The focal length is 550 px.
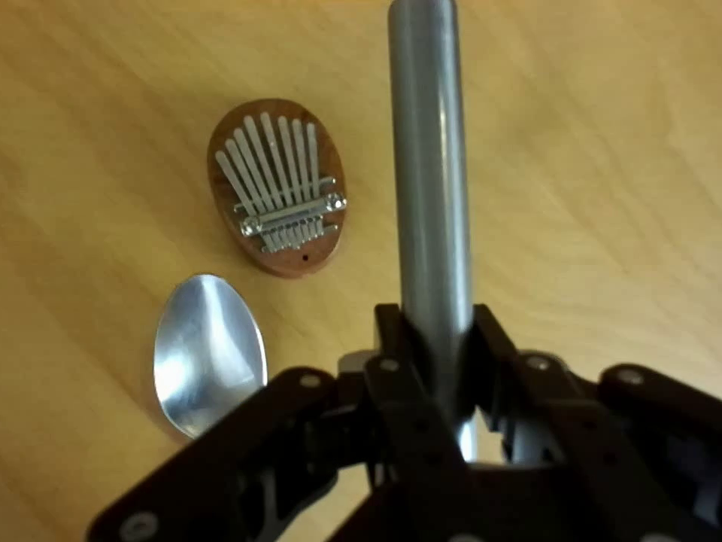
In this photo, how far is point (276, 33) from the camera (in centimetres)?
23.4

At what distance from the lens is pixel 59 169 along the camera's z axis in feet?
0.701

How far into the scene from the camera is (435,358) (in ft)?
0.487

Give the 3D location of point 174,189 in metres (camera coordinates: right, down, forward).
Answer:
(-0.076, -0.033, 0.221)

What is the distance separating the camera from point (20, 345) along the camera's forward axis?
205 mm

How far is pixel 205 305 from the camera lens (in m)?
0.204

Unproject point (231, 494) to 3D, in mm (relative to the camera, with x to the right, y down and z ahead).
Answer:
(-21, 36, 89)

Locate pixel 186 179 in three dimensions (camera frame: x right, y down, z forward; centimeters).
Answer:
(-7.1, -3.7, 22.2)

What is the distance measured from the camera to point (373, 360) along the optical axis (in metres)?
0.131

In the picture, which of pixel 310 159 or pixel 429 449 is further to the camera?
pixel 310 159

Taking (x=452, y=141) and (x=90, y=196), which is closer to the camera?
(x=452, y=141)

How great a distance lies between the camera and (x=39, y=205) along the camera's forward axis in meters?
0.211

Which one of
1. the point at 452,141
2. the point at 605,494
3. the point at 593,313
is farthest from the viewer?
the point at 593,313

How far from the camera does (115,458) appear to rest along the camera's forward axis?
207mm

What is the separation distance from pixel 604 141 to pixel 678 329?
89 millimetres

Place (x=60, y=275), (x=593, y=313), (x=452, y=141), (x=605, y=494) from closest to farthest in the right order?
(x=605, y=494) < (x=452, y=141) < (x=60, y=275) < (x=593, y=313)

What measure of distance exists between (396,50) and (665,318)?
17.7 centimetres

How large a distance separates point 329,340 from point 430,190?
0.324 ft

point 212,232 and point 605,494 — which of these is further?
point 212,232

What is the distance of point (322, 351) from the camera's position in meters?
0.224

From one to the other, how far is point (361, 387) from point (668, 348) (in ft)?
0.583

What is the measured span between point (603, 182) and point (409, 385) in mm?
175

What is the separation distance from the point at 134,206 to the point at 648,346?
224mm
